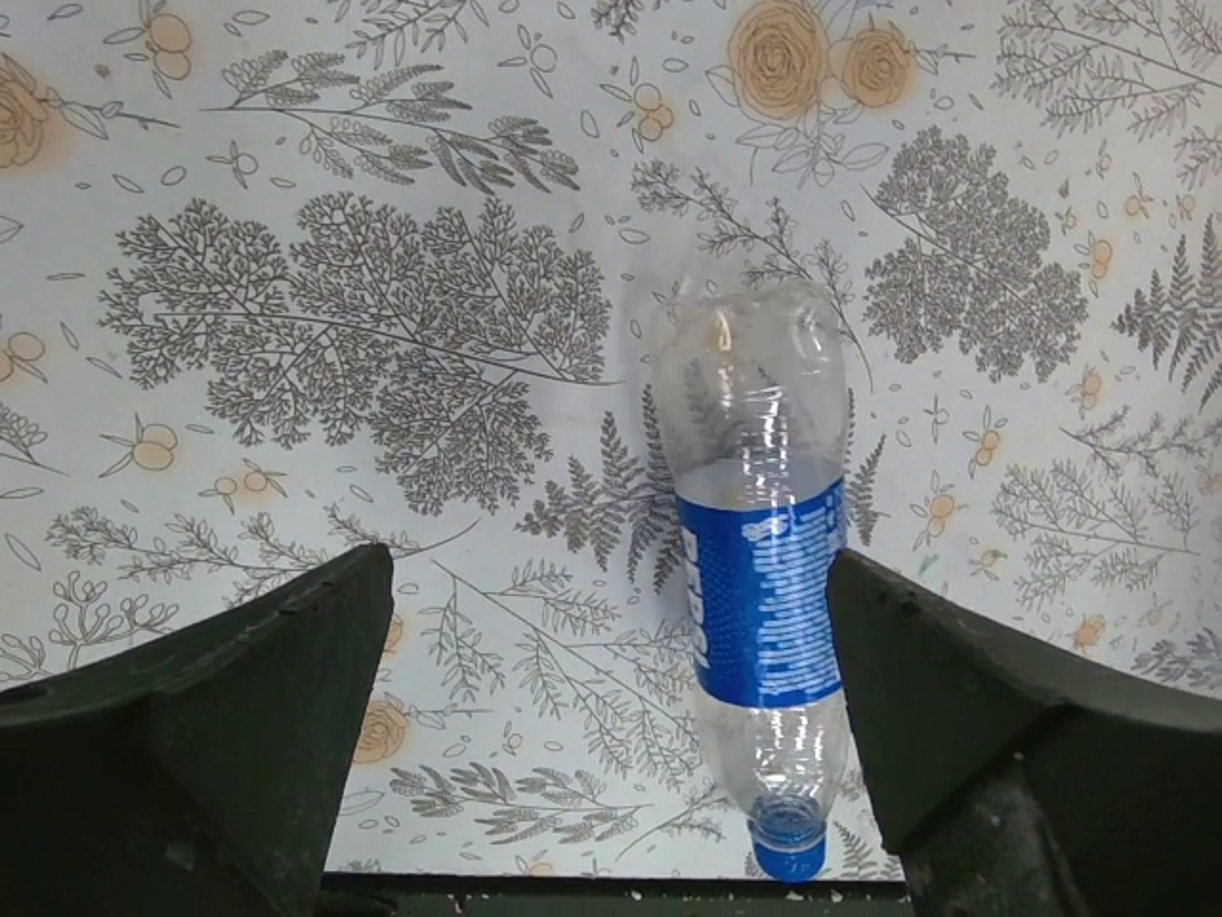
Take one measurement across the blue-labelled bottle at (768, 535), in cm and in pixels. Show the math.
Actual span ≈ 23.6 cm
Edges: (738, 296), (811, 878)
Span in the image = √((811 - 738)² + (878 - 296)²) = 587 px
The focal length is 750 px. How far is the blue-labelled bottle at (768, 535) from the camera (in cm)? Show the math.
Depth = focal length · actual span / span in the image = 750 · 23.6 / 587 = 30.2 cm
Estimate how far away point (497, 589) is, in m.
0.275
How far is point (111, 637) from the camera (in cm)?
23.7
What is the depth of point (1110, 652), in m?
0.395
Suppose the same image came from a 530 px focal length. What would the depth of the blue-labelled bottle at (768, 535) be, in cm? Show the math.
Depth = focal length · actual span / span in the image = 530 · 23.6 / 587 = 21.3 cm
